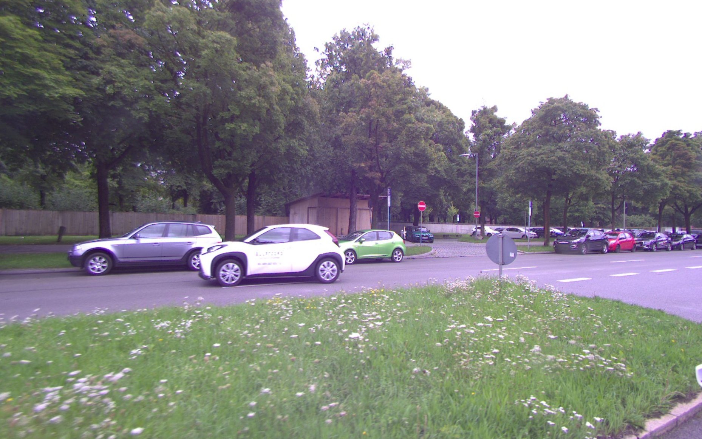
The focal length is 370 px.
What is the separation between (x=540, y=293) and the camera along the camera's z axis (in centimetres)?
606

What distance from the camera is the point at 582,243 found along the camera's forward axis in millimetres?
24302

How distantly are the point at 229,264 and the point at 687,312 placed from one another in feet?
30.0

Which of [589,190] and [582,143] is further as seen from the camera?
[589,190]

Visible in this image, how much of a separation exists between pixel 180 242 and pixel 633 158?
34.0 metres

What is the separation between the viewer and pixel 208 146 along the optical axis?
16888 millimetres

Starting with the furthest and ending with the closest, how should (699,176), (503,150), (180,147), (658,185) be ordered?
(699,176) > (658,185) > (503,150) > (180,147)

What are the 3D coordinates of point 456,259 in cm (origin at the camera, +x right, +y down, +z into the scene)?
(473, 171, 1662)

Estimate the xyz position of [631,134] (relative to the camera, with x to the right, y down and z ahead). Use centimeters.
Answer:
(2374, -692, 3138)

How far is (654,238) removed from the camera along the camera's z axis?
2949 cm

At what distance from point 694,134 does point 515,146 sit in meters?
26.9

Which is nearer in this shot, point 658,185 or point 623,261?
point 623,261

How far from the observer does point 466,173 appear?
41.9 m

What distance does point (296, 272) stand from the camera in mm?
9478

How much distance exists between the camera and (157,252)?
11.9 meters

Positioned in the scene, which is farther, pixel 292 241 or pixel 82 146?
pixel 82 146

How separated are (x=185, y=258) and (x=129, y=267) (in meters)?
1.78

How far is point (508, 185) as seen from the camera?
29.2 meters

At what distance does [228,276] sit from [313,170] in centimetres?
1284

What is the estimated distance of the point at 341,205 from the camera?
109ft

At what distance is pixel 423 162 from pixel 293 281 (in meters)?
11.4

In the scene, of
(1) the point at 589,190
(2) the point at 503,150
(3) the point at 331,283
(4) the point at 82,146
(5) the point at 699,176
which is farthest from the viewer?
(5) the point at 699,176

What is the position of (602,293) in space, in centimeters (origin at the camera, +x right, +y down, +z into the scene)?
(498, 141, 734)
